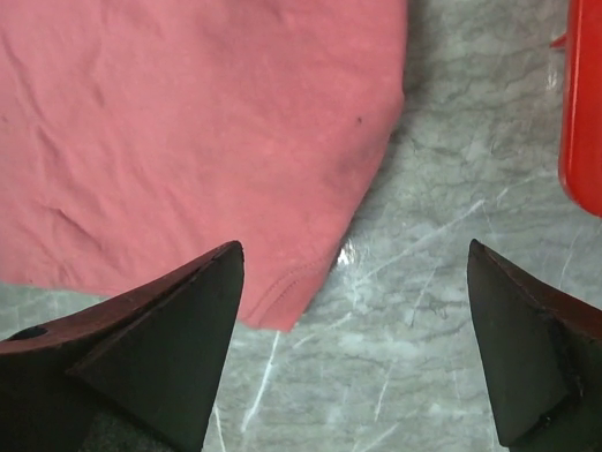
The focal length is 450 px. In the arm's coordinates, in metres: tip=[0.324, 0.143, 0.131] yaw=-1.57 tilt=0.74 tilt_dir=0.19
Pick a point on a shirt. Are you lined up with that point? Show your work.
Shirt: at (187, 85)
Where the gripper would land if lowered vertically: (396, 199)
Offset right in the image ≈ -0.123 m
Offset up in the image ≈ 0.067 m
Image right, in the arm's axes = (cos(yaw), sin(yaw)) = (cos(-1.57), sin(-1.57)) = (0.001, -1.000)
Image up, in the arm's axes = (-sin(yaw), cos(yaw)) = (1.000, 0.001)
Move = offset right × image right + offset up × image up = -0.123 × (0.001, -1.000) + 0.067 × (1.000, 0.001) = (0.067, 0.123) m
Goal = tip + move = (0.324, 0.143) + (0.067, 0.123) = (0.391, 0.266) m
Length of the move = √(0.067² + 0.123²) = 0.140 m
Lined up (within 0.02 m)? 0.140 ≥ 0.02, so no
